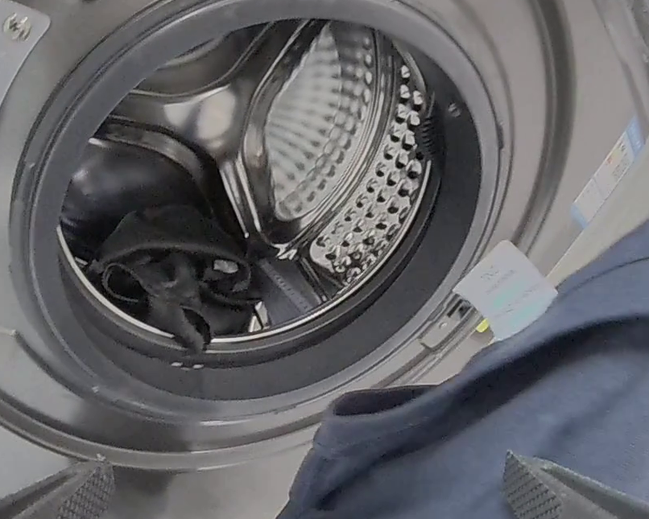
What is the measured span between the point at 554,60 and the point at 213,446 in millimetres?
403

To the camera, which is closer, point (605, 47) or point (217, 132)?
point (605, 47)

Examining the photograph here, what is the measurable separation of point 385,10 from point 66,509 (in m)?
0.222

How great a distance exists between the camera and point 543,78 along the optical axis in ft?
0.839

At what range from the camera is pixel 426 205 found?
1.220 ft

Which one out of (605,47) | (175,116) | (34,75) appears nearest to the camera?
(34,75)

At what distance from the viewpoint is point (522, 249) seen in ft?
1.190

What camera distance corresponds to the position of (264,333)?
39.7 centimetres

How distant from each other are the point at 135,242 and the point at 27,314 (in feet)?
0.613

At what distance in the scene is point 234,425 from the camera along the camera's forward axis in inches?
13.32

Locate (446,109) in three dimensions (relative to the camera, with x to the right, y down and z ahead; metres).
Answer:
(0.086, -0.105, 0.277)

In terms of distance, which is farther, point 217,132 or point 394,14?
point 217,132

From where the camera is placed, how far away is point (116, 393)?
25.4 cm

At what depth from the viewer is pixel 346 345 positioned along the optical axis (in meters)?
0.376

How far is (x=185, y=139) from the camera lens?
45.4 centimetres

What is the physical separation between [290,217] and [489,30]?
1.418ft

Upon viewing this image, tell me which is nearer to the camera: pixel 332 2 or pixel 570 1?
pixel 332 2

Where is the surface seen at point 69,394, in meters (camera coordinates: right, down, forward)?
(-0.168, 0.091, 0.241)

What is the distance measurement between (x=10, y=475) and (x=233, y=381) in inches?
7.86

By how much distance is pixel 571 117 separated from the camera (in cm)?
28.5

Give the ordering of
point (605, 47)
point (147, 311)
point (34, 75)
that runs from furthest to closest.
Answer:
point (147, 311) → point (605, 47) → point (34, 75)

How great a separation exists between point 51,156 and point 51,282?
7.2cm

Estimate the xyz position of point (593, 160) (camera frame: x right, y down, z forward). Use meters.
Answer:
(0.240, -0.087, 0.330)
